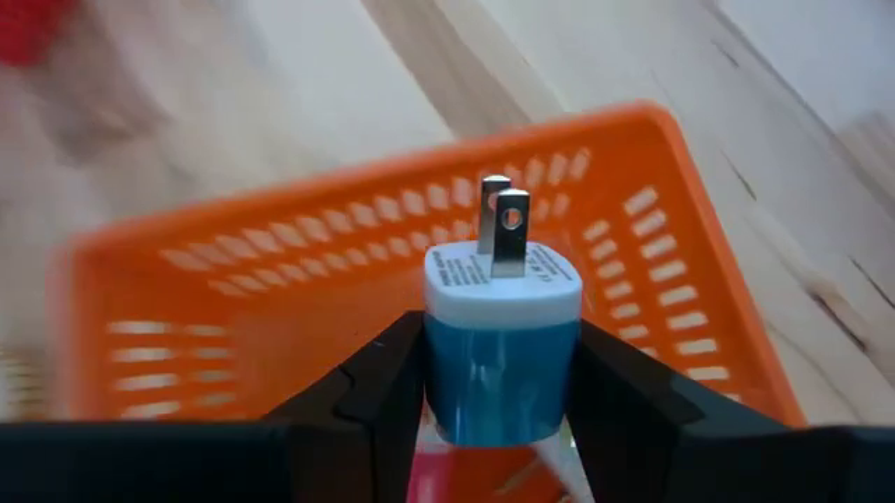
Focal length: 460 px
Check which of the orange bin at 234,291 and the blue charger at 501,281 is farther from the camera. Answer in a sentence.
Comparing how far the orange bin at 234,291 and the blue charger at 501,281 are from the camera, the farther is the orange bin.

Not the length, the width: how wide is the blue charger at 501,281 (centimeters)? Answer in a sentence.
A gripper closing on the blue charger at 501,281 needs an opening of about 2.9 centimeters.

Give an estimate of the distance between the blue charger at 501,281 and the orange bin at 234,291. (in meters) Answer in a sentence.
The Euclidean distance from the blue charger at 501,281 to the orange bin at 234,291 measures 0.095 meters.

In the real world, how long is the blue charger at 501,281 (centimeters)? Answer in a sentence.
A ruler laid along the blue charger at 501,281 would read about 5.3 centimeters.

